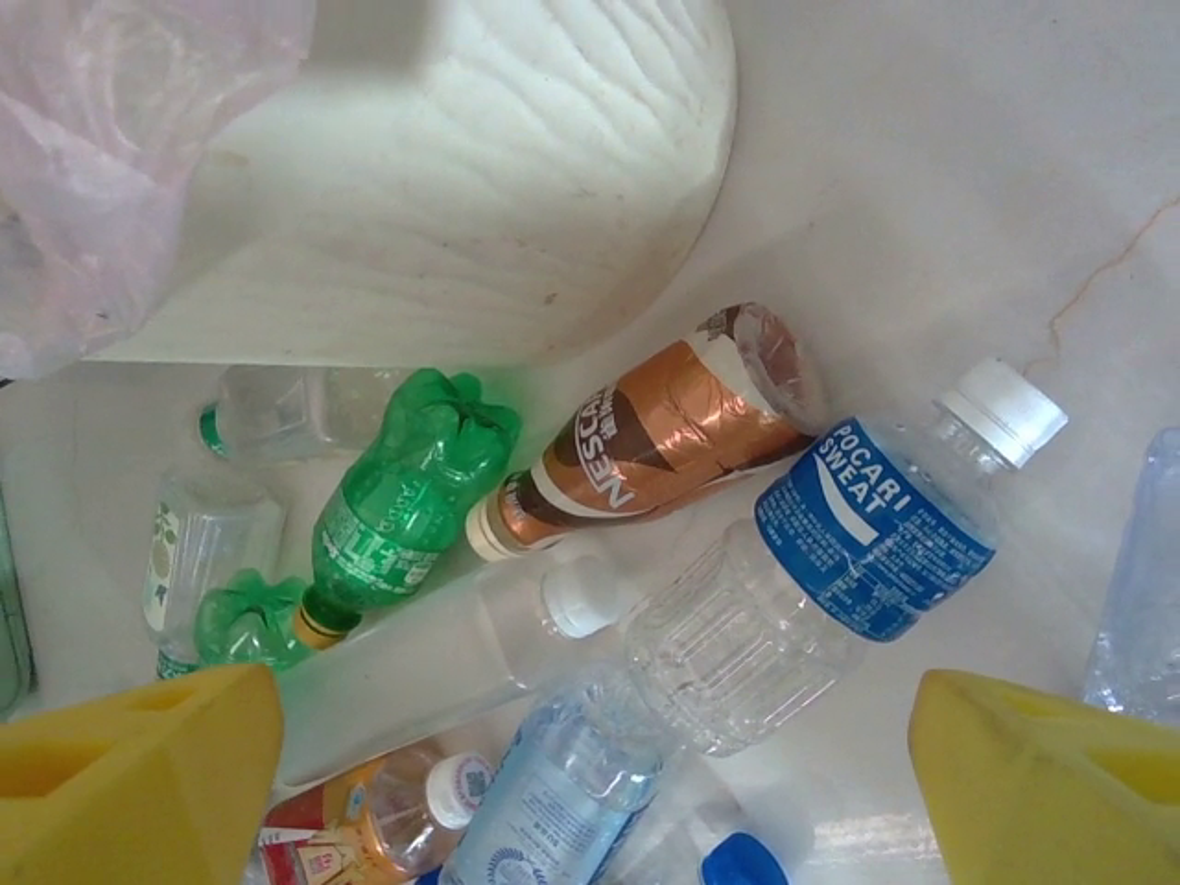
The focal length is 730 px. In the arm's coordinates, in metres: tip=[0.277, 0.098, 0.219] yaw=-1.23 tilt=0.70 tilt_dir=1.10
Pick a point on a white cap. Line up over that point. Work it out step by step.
White cap: at (992, 401)
Where the gripper would land: (832, 562)
Offset right in the picture ≈ 0.042 m
Offset up in the picture ≈ 0.048 m
Picture right, in the arm's axes = (cos(yaw), sin(yaw)) = (cos(-1.23), sin(-1.23)) = (0.334, -0.942)
Picture up, in the arm's axes = (-sin(yaw), cos(yaw)) = (0.942, 0.334)
Move = offset right × picture right + offset up × picture up = 0.042 × (0.334, -0.942) + 0.048 × (0.942, 0.334) = (0.059, -0.024) m
Target = tip + move = (0.277, 0.098) + (0.059, -0.024) = (0.336, 0.074) m
Length of the move = √(0.059² + (-0.024)²) = 0.064 m
Already lined up (within 0.02 m)? 0.064 ≥ 0.02, so no
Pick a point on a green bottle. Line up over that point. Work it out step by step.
Green bottle: at (399, 506)
Where the gripper would land: (832, 562)
Offset right in the picture ≈ -0.188 m
Offset up in the picture ≈ 0.008 m
Picture right, in the arm's axes = (cos(yaw), sin(yaw)) = (cos(-1.23), sin(-1.23)) = (0.334, -0.942)
Picture up, in the arm's axes = (-sin(yaw), cos(yaw)) = (0.942, 0.334)
Move = offset right × picture right + offset up × picture up = -0.188 × (0.334, -0.942) + 0.008 × (0.942, 0.334) = (-0.055, 0.180) m
Target = tip + move = (0.277, 0.098) + (-0.055, 0.180) = (0.222, 0.278) m
Length of the move = √((-0.055)² + 0.180²) = 0.188 m
Already lined up (within 0.02 m)? 0.188 ≥ 0.02, so no
